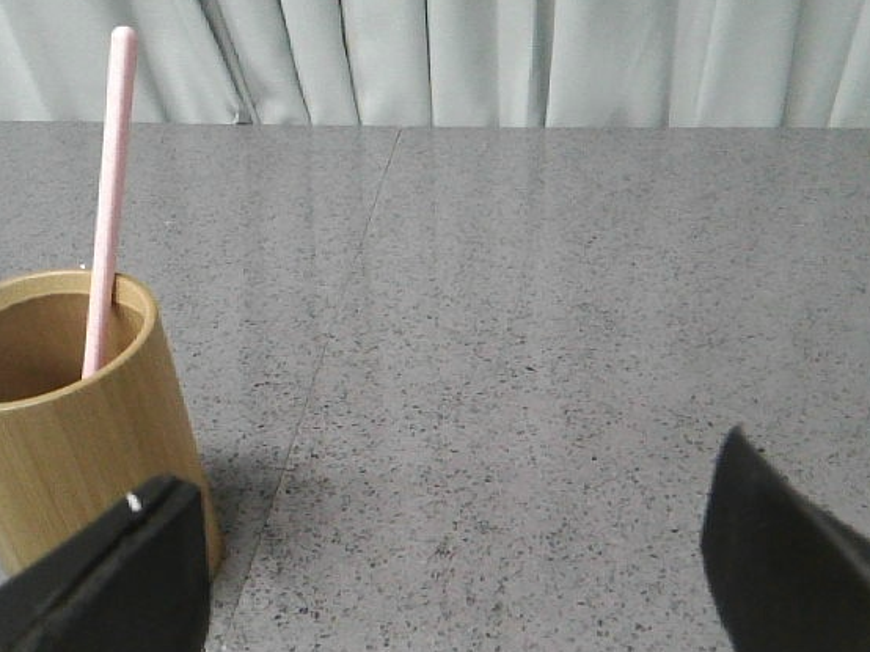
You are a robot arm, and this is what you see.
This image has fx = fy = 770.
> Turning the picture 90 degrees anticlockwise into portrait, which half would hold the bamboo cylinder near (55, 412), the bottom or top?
bottom
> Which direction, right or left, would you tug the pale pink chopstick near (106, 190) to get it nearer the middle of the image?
right
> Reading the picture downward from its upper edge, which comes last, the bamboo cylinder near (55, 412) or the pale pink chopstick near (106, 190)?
the bamboo cylinder
